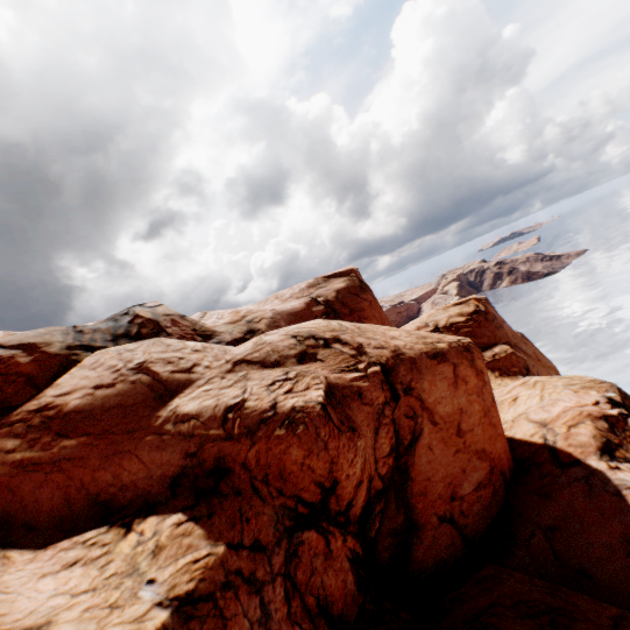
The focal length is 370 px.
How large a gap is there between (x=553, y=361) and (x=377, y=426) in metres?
60.2

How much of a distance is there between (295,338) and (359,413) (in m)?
5.15

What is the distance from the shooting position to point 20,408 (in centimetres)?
1408

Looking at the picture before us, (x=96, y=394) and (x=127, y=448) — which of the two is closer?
(x=127, y=448)

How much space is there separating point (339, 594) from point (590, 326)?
7612 centimetres

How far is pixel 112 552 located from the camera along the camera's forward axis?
10033 mm

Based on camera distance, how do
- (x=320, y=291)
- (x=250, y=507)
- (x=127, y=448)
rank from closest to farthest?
(x=250, y=507), (x=127, y=448), (x=320, y=291)

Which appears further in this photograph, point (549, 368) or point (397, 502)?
point (549, 368)

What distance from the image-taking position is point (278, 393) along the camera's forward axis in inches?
551

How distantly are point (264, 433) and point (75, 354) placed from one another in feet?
33.0

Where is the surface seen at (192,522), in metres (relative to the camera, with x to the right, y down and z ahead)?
(-3.57, 6.13, 10.97)

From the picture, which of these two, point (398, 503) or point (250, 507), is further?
point (398, 503)

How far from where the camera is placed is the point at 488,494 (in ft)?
57.9

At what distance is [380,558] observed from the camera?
48.5ft

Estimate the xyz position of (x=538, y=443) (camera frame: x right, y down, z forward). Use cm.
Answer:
(1235, 713, 1987)

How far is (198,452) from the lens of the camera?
12602 mm

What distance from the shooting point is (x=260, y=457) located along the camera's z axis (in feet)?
40.2

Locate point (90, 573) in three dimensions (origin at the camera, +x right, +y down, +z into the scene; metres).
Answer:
(-5.60, 6.50, 9.41)

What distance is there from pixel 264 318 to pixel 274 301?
4.47m

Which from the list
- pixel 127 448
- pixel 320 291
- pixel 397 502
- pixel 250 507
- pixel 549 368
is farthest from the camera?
pixel 549 368

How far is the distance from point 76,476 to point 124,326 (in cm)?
861

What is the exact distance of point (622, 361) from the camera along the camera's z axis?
170ft

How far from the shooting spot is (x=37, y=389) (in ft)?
50.2
